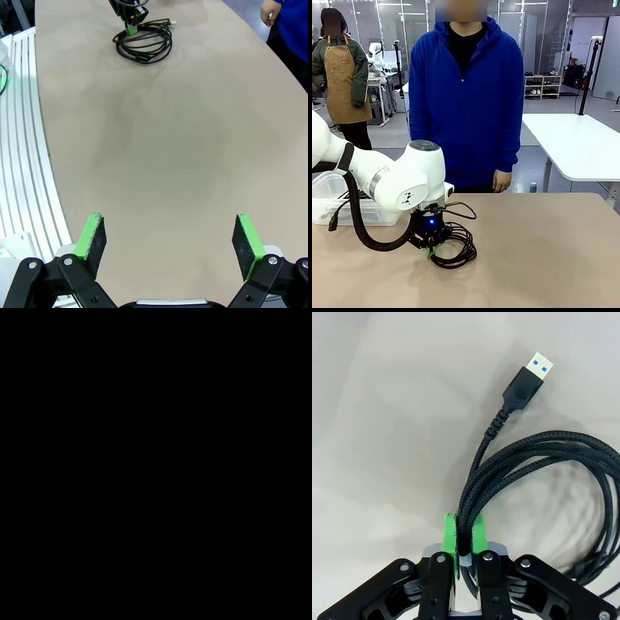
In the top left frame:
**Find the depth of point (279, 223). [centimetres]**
Approximately 36.0 centimetres.

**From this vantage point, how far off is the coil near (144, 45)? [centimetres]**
Approximately 52.4 centimetres.

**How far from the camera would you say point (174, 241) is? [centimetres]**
Approximately 35.2 centimetres.

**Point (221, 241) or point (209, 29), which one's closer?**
Point (221, 241).

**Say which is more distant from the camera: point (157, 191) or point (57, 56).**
Point (57, 56).

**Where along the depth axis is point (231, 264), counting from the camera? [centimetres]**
Approximately 33.4 centimetres.

